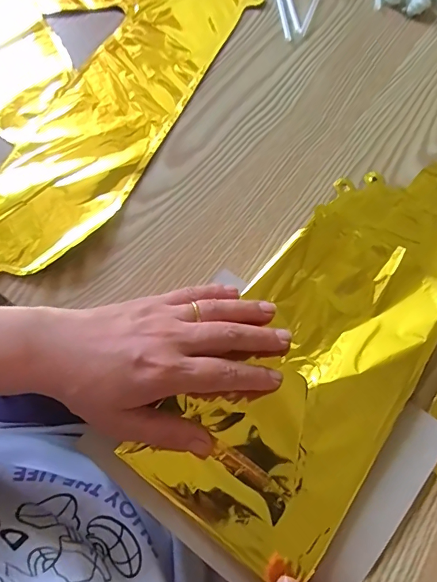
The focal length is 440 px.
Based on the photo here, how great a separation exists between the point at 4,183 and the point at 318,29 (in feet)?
1.05

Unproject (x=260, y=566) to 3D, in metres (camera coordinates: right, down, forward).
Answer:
(0.027, 0.177, 0.279)

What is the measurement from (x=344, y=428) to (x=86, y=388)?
0.17m

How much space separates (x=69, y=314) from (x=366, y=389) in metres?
0.20

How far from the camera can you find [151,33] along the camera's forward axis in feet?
1.37

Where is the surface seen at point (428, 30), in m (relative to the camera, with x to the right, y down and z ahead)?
(0.197, -0.245, 0.417)

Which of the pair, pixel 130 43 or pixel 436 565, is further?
pixel 130 43

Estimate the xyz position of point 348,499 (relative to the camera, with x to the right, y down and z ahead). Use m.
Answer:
(0.081, 0.130, 0.272)

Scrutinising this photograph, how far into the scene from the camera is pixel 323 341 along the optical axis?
1.030ft

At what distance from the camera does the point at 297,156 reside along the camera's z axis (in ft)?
1.22

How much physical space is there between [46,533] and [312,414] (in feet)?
0.64

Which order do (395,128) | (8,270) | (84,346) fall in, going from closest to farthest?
(84,346) < (8,270) < (395,128)

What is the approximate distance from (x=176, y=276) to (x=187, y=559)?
23.3cm

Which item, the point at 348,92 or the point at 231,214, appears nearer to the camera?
the point at 231,214

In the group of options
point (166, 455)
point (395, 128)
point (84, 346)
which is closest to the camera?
point (84, 346)

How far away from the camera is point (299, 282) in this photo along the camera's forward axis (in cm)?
33.1

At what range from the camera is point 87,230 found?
33.5 cm

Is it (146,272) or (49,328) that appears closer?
(49,328)

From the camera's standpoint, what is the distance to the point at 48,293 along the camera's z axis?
33.0 cm

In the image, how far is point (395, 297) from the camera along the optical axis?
321 mm

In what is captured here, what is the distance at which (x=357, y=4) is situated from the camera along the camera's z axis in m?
0.43

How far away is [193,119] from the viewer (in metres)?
0.39
